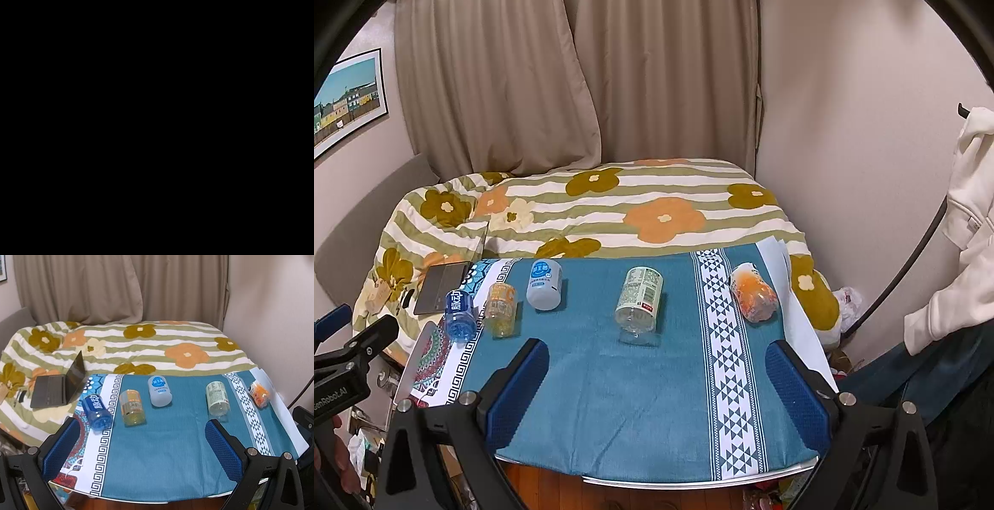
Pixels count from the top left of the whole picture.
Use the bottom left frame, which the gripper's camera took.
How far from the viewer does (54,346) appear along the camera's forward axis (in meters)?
0.988

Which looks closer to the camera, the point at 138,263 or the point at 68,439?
the point at 68,439

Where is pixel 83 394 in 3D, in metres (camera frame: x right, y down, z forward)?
(-0.242, 0.040, 0.449)

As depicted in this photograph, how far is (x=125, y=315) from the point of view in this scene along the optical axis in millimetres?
1322

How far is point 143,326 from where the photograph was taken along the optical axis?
1184 millimetres

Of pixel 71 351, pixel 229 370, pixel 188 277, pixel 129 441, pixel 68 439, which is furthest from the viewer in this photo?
pixel 188 277

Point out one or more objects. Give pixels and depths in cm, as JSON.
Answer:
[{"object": "open laptop", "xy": [60, 388], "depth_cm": 72.2}, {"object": "blue-clothed table", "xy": [163, 451], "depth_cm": 33.4}, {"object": "flowered quilt", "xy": [144, 345], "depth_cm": 102.4}]

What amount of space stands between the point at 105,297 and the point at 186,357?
37.75 inches

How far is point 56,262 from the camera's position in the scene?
80.0 cm

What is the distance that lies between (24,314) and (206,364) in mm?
1714

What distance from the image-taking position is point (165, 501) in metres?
0.241

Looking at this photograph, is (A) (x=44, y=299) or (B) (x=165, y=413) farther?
(A) (x=44, y=299)

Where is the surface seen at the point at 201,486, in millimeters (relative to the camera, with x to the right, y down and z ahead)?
(105, 233, 265)

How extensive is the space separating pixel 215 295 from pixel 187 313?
15.50 inches

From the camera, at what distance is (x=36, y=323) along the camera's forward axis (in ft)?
3.782

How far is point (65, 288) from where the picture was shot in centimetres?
102.7

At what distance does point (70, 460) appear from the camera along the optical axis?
0.287 meters

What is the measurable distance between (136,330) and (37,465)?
119.6 centimetres
